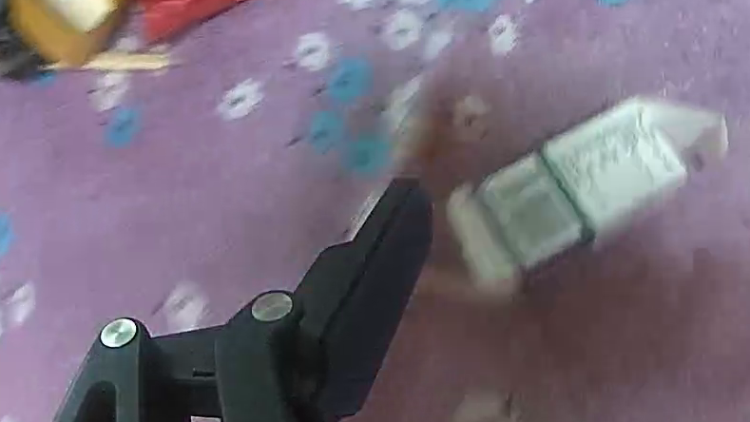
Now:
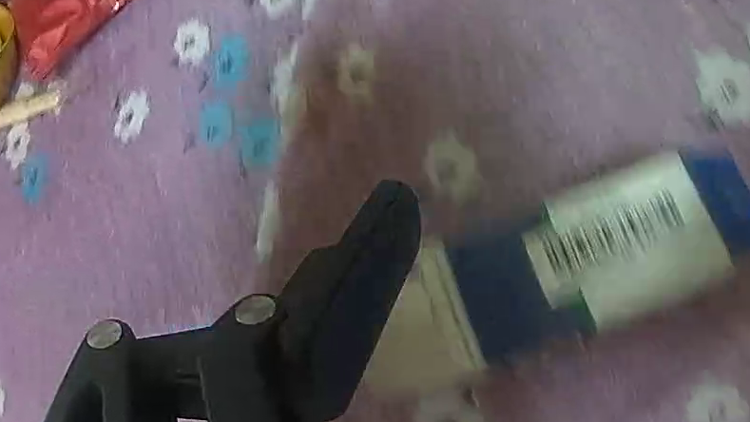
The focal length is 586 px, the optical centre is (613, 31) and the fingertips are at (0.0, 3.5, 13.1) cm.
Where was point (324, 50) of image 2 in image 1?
[441, 92]
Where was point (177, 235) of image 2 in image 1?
[264, 215]
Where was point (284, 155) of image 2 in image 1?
[390, 174]
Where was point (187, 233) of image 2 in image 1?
[275, 216]
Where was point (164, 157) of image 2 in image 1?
[266, 144]
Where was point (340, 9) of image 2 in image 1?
[461, 59]
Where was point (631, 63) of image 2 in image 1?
[704, 161]
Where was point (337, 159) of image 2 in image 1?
[438, 188]
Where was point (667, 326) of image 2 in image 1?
[688, 377]
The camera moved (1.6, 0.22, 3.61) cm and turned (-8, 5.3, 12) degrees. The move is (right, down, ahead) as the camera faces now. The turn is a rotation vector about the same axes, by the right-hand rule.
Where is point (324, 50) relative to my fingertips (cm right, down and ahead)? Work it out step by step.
Same point in image 1: (441, 92)
Lens distortion: too large to triangulate
Depth: about 19.5 cm
Right of the camera: about -10.5 cm
Down from the camera: about 0.7 cm
From the fingertips = (right, down, depth) - fingertips = (-10.5, 0.7, 19.5) - (0.0, 3.5, 13.1) = (-10.5, -2.8, 6.4) cm
Between the fingers? no
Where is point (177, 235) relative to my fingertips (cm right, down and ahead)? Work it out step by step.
Same point in image 1: (264, 215)
Lens distortion: too large to triangulate
Depth: about 15.9 cm
Right of the camera: about -15.8 cm
Down from the camera: about 7.4 cm
From the fingertips = (right, down, depth) - fingertips = (-15.8, 7.4, 15.9) - (0.0, 3.5, 13.1) = (-15.8, 3.9, 2.8) cm
Between the fingers? no
